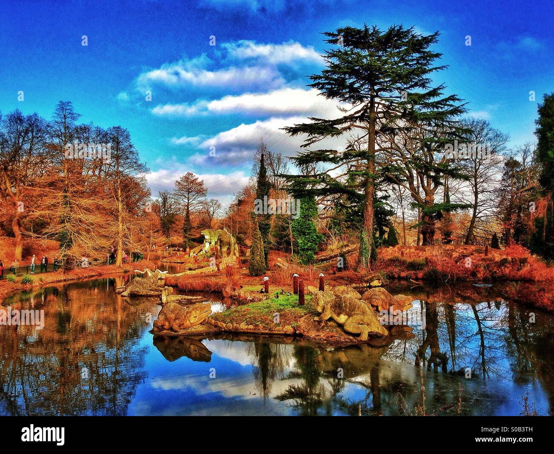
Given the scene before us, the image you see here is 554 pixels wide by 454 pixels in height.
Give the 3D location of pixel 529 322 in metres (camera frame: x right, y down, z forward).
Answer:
(8.64, 3.27, 11.31)

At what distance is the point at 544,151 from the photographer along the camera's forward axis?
40.1 feet

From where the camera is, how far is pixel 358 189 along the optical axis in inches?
890

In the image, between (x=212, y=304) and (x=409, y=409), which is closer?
(x=409, y=409)

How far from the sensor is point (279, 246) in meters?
30.8

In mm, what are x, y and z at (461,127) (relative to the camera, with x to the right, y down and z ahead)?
(13845, -7474, 24734)

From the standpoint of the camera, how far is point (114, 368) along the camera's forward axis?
8242 millimetres

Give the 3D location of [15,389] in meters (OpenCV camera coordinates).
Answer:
(-5.54, 3.45, 7.00)

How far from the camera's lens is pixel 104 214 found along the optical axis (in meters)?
31.1

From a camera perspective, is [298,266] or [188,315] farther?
[298,266]

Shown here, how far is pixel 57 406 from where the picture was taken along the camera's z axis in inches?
247

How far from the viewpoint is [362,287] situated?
1834 cm

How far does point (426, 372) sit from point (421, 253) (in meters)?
17.4

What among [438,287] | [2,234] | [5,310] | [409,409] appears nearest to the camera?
[409,409]

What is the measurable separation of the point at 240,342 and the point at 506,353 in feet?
24.1

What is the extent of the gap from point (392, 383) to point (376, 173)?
15.8m

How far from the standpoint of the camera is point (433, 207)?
22.3m

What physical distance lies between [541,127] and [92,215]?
28091 mm

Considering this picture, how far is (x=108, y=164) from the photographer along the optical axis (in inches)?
1172

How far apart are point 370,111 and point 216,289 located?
1530cm

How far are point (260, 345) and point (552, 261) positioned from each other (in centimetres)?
1259

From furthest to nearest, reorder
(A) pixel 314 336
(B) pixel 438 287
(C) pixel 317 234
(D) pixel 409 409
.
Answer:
(C) pixel 317 234 → (B) pixel 438 287 → (A) pixel 314 336 → (D) pixel 409 409

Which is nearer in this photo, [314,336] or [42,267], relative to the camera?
[314,336]
